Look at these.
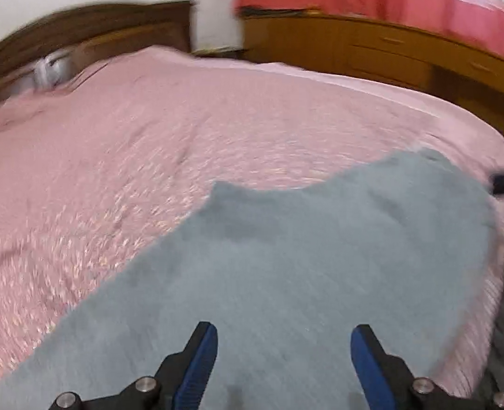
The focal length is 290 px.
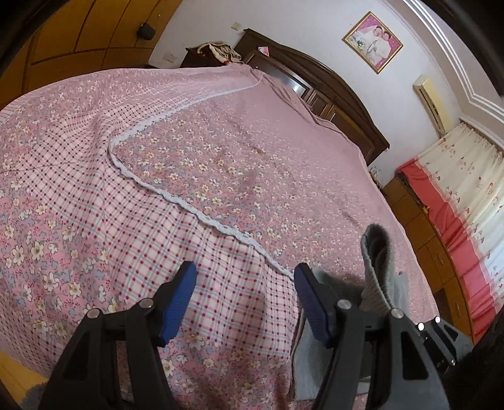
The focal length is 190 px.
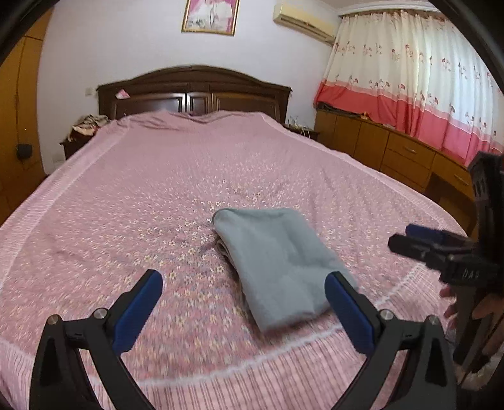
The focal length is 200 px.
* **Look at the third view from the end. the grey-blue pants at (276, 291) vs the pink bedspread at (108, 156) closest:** grey-blue pants
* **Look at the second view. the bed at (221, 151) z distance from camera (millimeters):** 262
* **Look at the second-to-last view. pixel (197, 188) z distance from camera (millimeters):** 191
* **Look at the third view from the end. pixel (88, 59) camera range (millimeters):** 1486
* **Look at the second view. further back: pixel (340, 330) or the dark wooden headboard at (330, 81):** dark wooden headboard at (330, 81)
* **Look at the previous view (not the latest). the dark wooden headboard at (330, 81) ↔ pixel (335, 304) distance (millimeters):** 2163
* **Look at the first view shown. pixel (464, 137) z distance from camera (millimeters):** 412
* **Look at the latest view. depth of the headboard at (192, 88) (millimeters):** 1648
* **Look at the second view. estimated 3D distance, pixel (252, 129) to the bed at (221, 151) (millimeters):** 170
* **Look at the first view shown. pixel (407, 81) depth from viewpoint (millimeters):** 1358
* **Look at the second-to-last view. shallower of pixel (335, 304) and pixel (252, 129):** pixel (335, 304)
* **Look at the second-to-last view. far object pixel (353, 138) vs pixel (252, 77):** pixel (353, 138)
